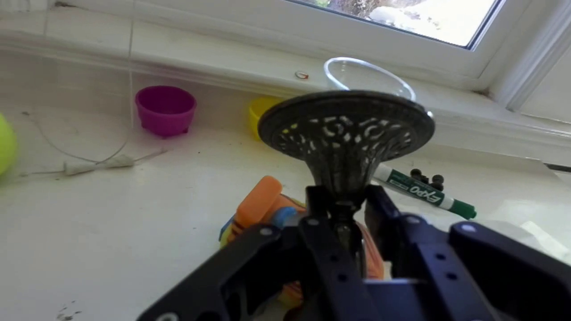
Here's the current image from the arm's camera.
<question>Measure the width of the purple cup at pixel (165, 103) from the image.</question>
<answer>5.3 cm</answer>
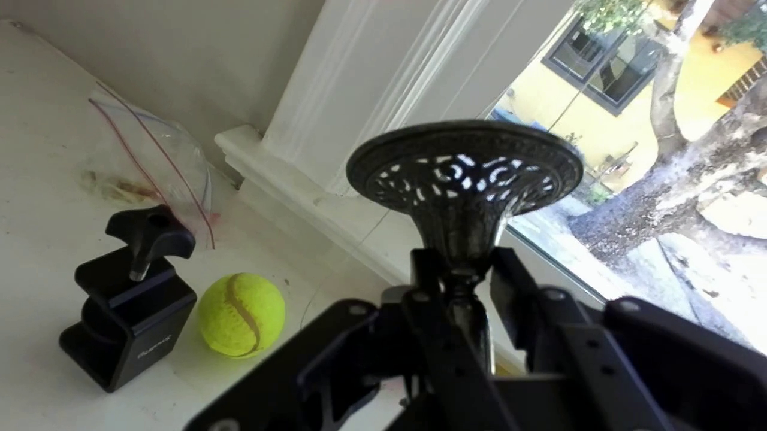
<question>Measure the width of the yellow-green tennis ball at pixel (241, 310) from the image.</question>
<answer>6.1 cm</answer>
